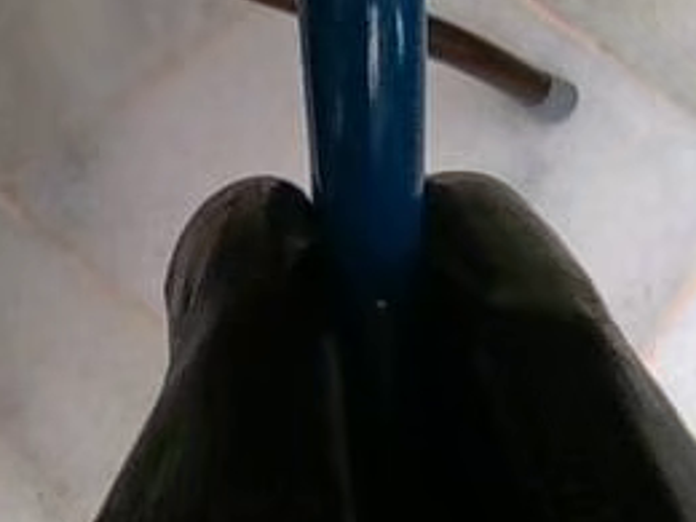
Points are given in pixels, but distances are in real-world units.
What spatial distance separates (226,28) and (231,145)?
71 mm

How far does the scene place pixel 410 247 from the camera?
82 millimetres

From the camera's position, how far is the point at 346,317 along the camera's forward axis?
80mm

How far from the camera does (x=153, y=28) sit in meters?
0.64

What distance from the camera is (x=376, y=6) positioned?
0.08 metres

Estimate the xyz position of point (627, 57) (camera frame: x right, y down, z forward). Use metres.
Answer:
(0.160, -0.119, 0.653)

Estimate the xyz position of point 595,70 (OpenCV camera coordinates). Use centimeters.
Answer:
(14.1, -11.1, 65.2)

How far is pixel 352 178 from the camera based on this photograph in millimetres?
80

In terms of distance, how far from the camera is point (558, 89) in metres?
0.65

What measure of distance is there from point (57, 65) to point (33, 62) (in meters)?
0.01

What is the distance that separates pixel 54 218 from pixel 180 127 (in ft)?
0.30

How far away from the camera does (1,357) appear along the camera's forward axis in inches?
24.58

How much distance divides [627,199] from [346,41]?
0.59 metres

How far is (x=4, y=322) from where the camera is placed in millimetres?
625

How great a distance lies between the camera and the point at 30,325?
62.6 centimetres

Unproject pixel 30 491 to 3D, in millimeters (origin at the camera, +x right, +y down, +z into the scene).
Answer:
(-187, 136, 623)

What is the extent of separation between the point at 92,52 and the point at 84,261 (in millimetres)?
126
